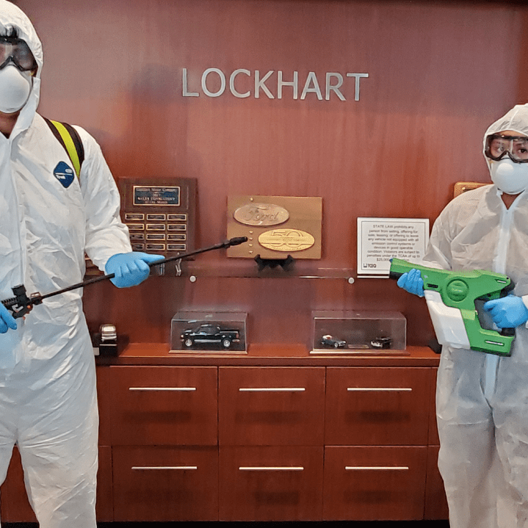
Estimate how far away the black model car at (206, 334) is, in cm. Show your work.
Endpoints: (180, 335), (239, 336)
True size ≈ 24.2 cm
Size in pixels = √((239 − 180)² + (336 − 335)²) = 59 px
Focal length ≈ 500 px
Distance = focal length × true size / size in pixels = 500 × 24.2 / 59 = 205.1 cm
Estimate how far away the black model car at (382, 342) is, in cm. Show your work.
Endpoints: (370, 342), (391, 342)
True size ≈ 8.8 cm
Size in pixels = 391 − 370 = 21 px
Distance = focal length × true size / size in pixels = 500 × 8.8 / 21 = 209.5 cm
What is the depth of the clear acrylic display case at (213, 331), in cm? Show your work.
Endpoints: (170, 330), (246, 332)
True size ≈ 30.8 cm
Size in pixels = √((246 − 170)² + (332 − 330)²) = 76 px
Distance = focal length × true size / size in pixels = 500 × 30.8 / 76 = 202.6 cm
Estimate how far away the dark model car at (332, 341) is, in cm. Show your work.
Endpoints: (321, 339), (346, 344)
True size ≈ 10.6 cm
Size in pixels = √((346 − 321)² + (344 − 339)²) = 25 px
Distance = focal length × true size / size in pixels = 500 × 10.6 / 25 = 212.0 cm
